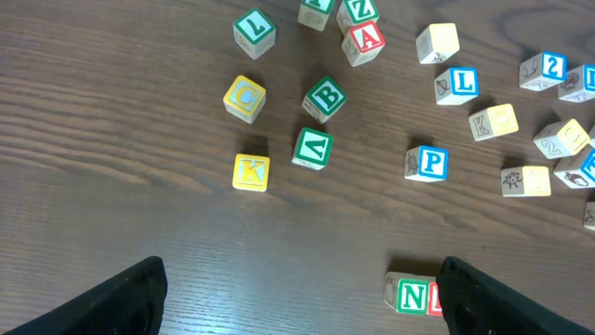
If a robot asked for the item further right, in the camera's view, chose wrongly, which did it take, the wooden cube at [437, 42] or the block at [255, 29]? Format: JSON
Answer: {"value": "the block"}
The wooden cube at [437, 42] would end up on which side, left or right, if the picture were turned through 360°? Format: JSON
Answer: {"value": "right"}
Viewed upside down, would the wooden cube at [437, 42] look lower in the photo than the yellow-topped cube at [251, 170]? Format: JSON
Answer: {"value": "yes"}
